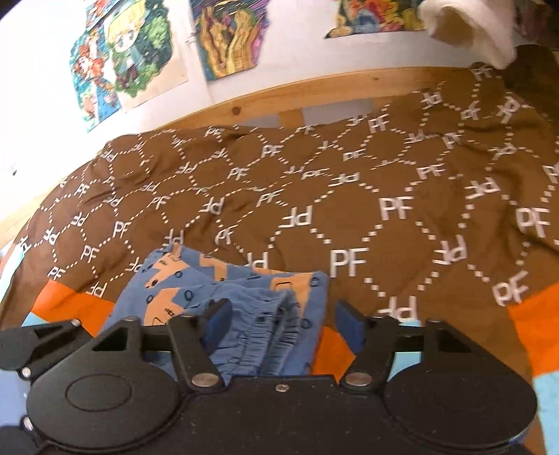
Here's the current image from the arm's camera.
Please tell me whether the spot at pixel (x=391, y=278) or the spot at pixel (x=281, y=196) is farther from the camera.
Answer: The spot at pixel (x=281, y=196)
Point to the pants.
Answer: (x=245, y=301)
Point to the wooden bed rail, then give the depth in millimeters.
Answer: (x=314, y=95), 425 millimetres
